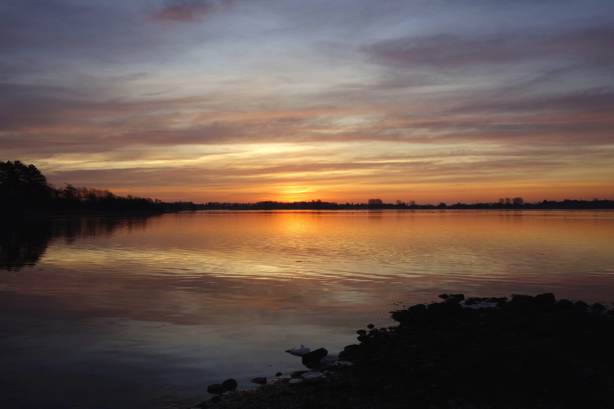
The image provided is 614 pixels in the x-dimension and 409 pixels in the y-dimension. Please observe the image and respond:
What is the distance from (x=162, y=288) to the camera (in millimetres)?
16734

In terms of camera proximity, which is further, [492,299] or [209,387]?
[492,299]

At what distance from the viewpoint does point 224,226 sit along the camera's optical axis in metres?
68.1

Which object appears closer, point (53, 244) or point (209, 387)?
point (209, 387)

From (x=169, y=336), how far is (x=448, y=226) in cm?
5802

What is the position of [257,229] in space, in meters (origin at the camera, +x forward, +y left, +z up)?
(60.53, 7.40, -3.72)

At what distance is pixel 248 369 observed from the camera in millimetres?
8641

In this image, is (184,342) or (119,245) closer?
(184,342)

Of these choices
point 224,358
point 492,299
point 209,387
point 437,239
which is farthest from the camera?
point 437,239

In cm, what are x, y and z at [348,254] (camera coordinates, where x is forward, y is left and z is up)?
(2798, -285, -347)

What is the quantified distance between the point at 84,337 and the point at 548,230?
54.2 metres

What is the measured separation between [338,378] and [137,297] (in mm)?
9792

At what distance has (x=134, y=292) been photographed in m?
15.9

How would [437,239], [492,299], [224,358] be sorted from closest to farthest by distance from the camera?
[224,358] → [492,299] → [437,239]

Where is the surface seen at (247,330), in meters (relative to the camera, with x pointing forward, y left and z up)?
(11.24, 1.65, -3.51)

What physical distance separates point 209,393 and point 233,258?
1855 cm

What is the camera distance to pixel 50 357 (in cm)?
902

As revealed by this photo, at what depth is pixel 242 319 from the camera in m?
12.4

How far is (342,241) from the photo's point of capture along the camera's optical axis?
3847 centimetres

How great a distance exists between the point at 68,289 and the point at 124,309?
463 cm

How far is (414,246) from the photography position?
108 ft

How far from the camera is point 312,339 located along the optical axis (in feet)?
34.8

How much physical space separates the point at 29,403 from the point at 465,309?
436 inches
